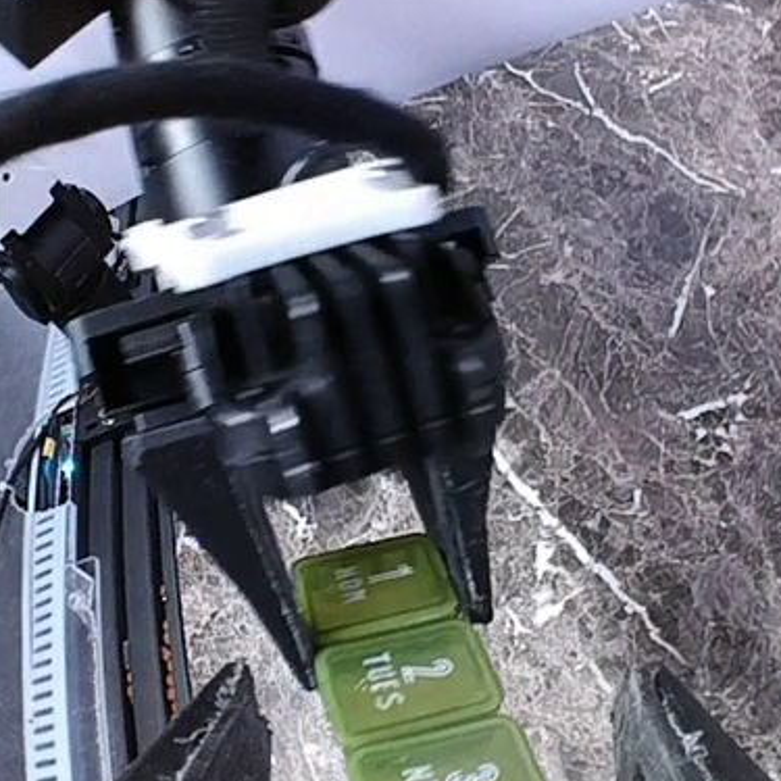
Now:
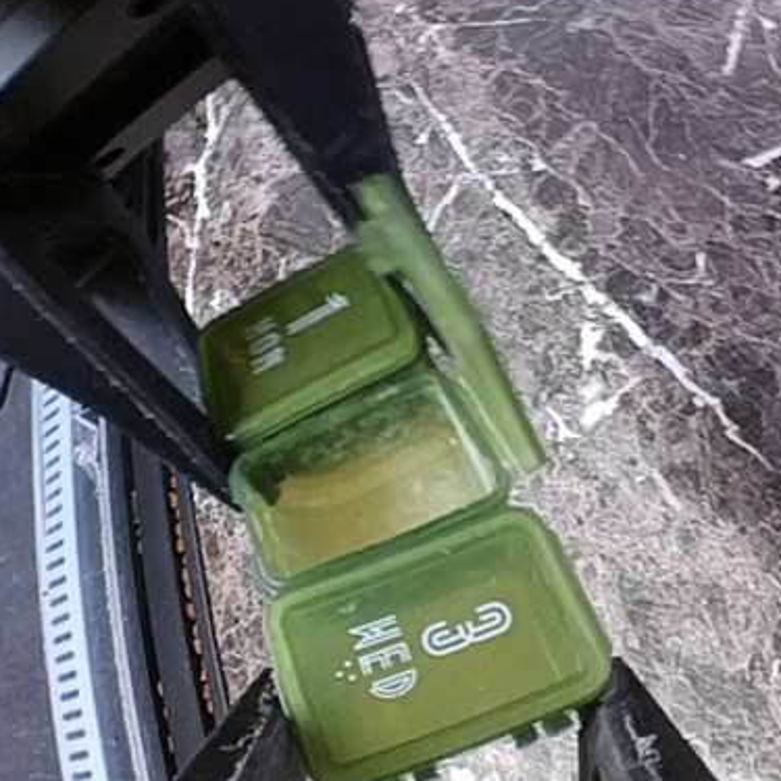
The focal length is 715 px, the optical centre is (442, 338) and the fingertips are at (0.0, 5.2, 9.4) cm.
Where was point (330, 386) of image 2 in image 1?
[396, 622]
